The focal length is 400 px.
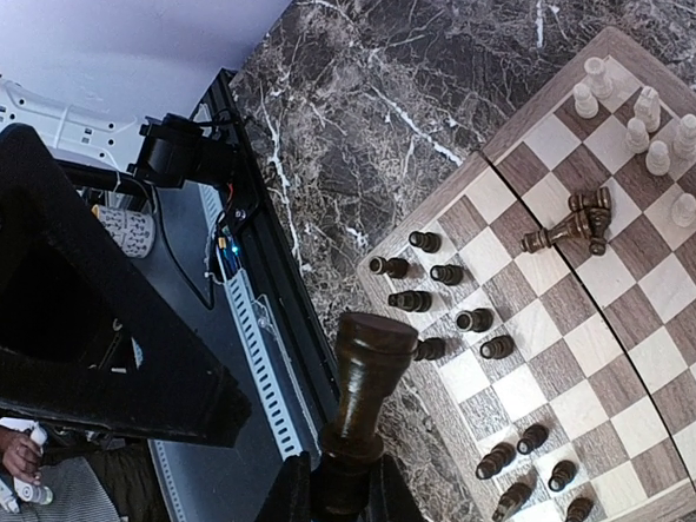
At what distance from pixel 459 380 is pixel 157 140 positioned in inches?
15.72

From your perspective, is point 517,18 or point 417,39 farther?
point 417,39

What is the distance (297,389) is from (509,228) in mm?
270

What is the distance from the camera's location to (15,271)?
0.240ft

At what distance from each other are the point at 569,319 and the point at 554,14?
0.247 meters

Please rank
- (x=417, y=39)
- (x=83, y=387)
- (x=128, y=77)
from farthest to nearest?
(x=128, y=77) → (x=417, y=39) → (x=83, y=387)

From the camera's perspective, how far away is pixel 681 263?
18.2 cm

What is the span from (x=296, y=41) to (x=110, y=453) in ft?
3.388

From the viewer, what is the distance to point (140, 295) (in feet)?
0.242

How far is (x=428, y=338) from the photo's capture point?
28.3 centimetres

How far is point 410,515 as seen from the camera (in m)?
0.065

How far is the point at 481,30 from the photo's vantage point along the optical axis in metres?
0.311

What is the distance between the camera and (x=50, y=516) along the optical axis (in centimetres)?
55.7

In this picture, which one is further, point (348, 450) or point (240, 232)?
point (240, 232)

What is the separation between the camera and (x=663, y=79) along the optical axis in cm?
19.0

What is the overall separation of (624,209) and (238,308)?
42.9 centimetres

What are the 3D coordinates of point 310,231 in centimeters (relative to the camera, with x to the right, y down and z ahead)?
(-4.0, -3.1, 42.5)

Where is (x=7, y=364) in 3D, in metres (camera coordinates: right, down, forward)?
(-0.067, 0.020, 0.058)

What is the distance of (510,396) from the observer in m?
0.245

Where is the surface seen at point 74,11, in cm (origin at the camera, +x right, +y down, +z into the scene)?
(-39.8, -37.0, 42.0)

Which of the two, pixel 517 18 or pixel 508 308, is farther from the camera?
pixel 517 18

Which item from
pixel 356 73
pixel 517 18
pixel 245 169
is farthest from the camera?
pixel 245 169

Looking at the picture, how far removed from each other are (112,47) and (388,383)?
0.669 m
